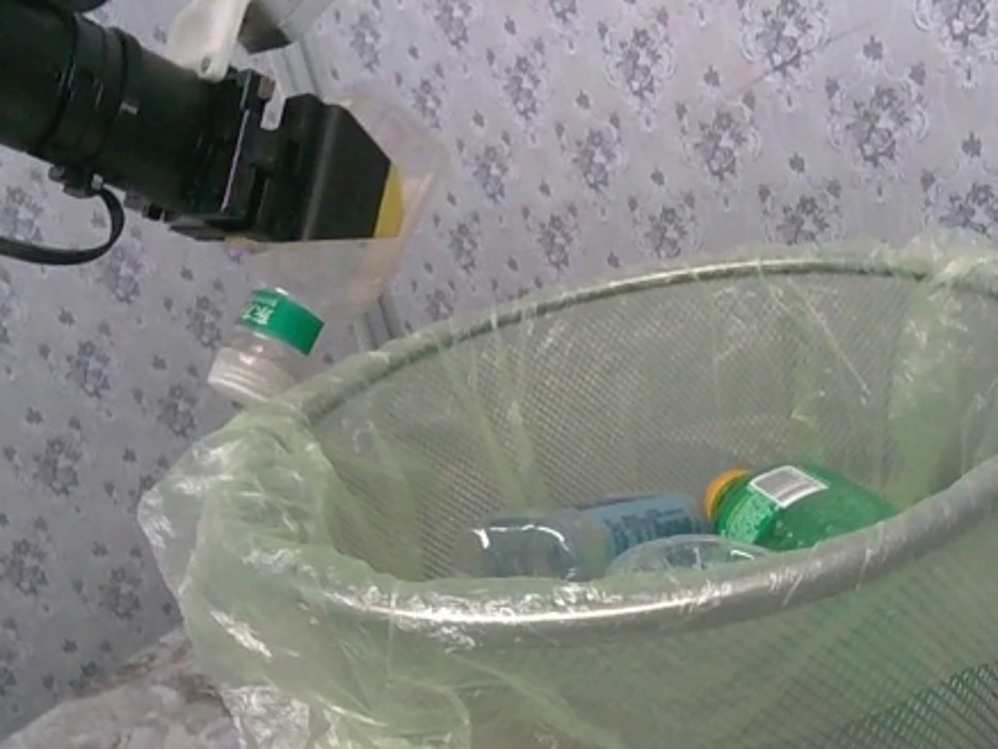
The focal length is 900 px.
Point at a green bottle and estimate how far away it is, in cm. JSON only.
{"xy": [786, 508], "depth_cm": 29.7}
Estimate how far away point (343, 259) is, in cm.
39.6
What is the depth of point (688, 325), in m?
0.40
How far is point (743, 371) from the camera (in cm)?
40.0
